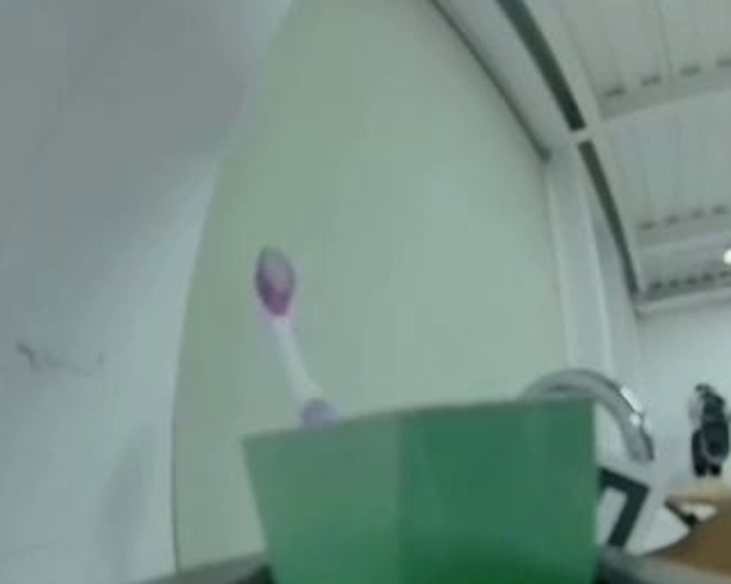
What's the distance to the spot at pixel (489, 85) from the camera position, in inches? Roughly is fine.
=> 62 in
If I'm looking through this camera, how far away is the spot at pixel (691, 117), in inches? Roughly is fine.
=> 64 in
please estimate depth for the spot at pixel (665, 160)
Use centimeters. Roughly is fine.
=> 199 cm
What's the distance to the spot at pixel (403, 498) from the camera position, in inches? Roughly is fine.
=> 2 in
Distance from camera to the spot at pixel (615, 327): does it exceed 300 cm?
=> No
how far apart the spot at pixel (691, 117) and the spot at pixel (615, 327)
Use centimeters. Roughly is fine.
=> 159 cm
